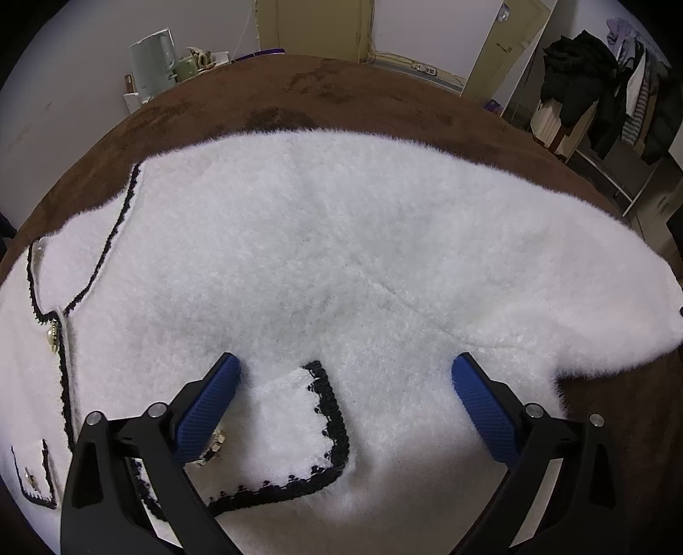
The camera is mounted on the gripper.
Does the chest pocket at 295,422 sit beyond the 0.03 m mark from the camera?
Yes.

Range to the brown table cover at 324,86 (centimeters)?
23.0

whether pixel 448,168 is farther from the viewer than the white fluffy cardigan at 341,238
Yes.

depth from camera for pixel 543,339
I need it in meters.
0.091

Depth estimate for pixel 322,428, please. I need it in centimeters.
8.6

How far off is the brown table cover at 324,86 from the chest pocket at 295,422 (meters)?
0.305

